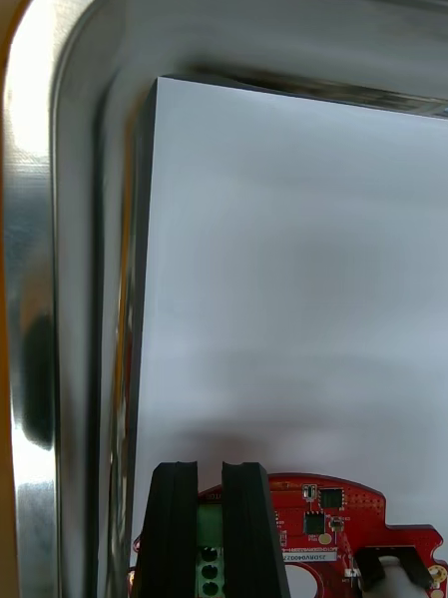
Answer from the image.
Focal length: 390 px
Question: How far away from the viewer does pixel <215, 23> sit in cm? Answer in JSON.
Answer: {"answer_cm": 8.0}

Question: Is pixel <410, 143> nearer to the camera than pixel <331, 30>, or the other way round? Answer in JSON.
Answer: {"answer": "pixel <331, 30>"}

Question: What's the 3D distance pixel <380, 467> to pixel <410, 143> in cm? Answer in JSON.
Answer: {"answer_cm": 11.0}

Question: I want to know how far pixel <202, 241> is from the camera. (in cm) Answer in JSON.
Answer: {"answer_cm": 11.0}

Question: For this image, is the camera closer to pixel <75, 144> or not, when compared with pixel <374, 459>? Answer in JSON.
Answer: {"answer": true}

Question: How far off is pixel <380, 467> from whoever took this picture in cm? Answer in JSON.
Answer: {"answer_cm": 14.4}

